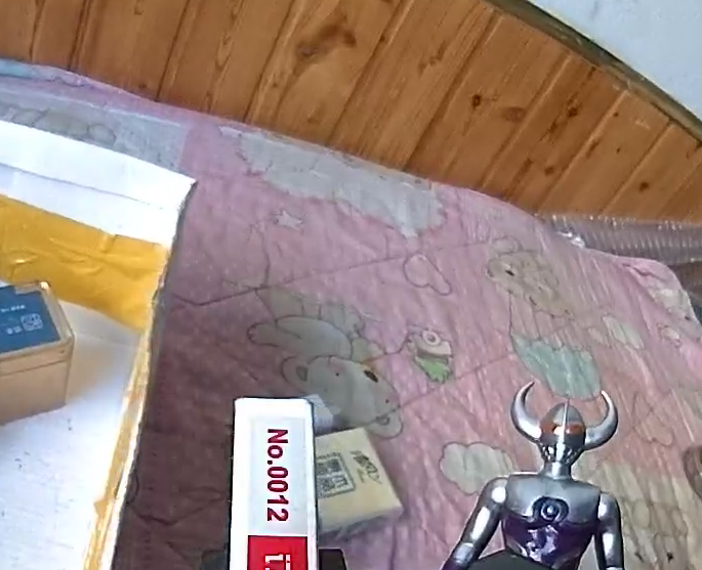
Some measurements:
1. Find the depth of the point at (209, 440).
approximately 331 mm
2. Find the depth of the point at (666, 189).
approximately 775 mm
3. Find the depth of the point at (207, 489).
approximately 308 mm
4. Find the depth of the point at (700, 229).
approximately 814 mm
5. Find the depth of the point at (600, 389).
approximately 564 mm
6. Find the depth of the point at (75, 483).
approximately 274 mm
